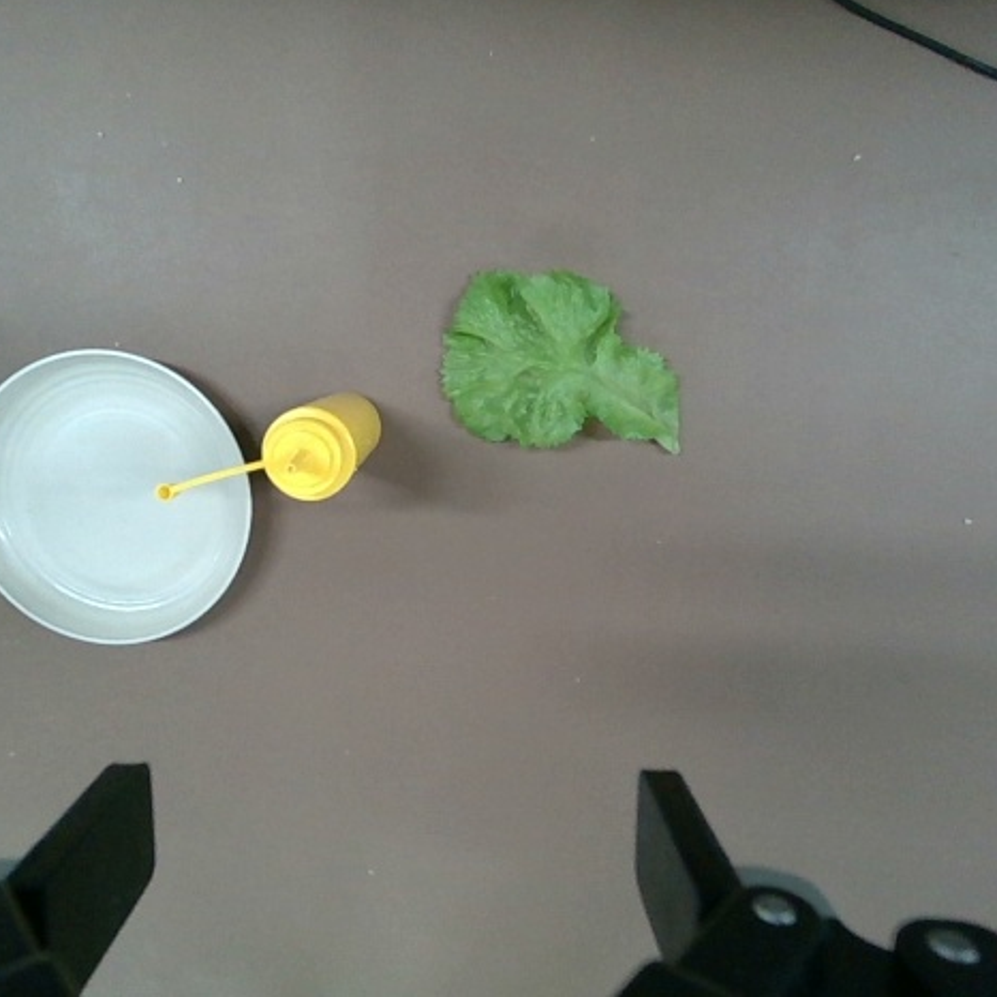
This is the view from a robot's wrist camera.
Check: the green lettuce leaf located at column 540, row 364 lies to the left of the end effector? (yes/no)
No.
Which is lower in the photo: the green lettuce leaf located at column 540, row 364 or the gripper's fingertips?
The gripper's fingertips are lower in the photo.
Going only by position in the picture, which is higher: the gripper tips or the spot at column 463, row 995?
In the picture, the gripper tips appear higher than the spot at column 463, row 995.
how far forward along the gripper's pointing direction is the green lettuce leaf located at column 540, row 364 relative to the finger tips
15.0 in along the approach axis.
